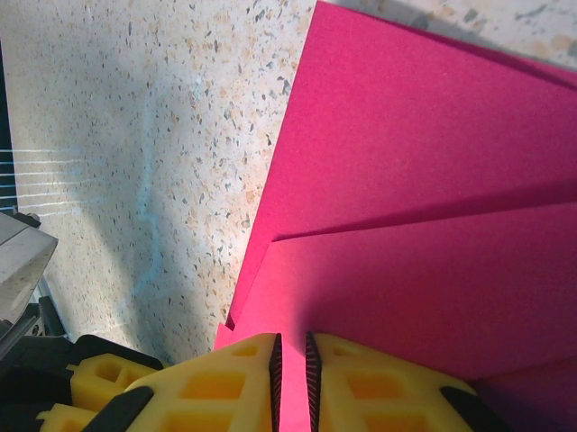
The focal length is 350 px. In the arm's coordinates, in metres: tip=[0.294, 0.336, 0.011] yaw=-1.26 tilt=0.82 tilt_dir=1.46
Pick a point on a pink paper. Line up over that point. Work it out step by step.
Pink paper: pixel (411, 125)
Going straight down, the gripper lands at: (303, 346)
Error right in the picture ~ 0.028 m
Error up in the picture ~ 0.056 m
Picture right, in the arm's axes = (cos(yaw), sin(yaw)) = (cos(-1.26), sin(-1.26)) = (0.306, -0.952)
Picture up, in the arm's axes = (-sin(yaw), cos(yaw)) = (0.952, 0.306)
Move = error right * picture right + error up * picture up = 0.028 * (0.306, -0.952) + 0.056 * (0.952, 0.306) = (0.062, -0.010) m
Goal = tip + move = (0.294, 0.336) + (0.062, -0.010) = (0.356, 0.326) m
Distance to move = sqrt(0.062**2 + (-0.010)**2) = 0.063 m
Lined up to begin with (within 0.02 m)? 0.063 >= 0.02, so no
